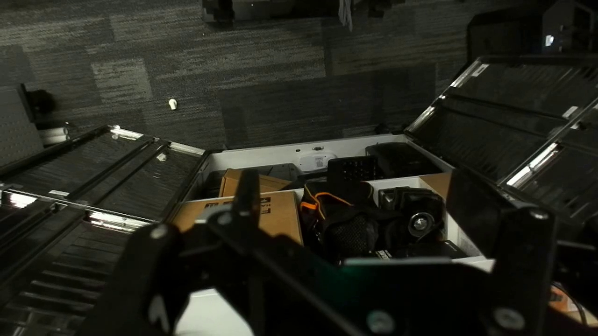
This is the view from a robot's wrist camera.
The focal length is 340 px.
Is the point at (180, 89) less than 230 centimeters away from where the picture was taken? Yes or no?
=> yes
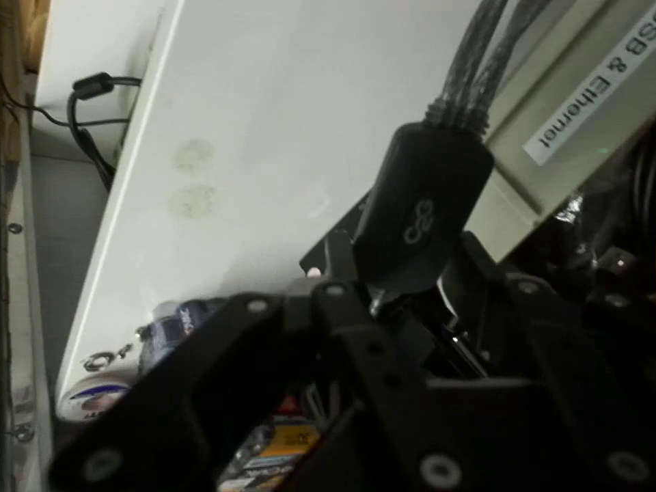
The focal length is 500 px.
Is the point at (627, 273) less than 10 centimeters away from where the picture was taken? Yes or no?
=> no
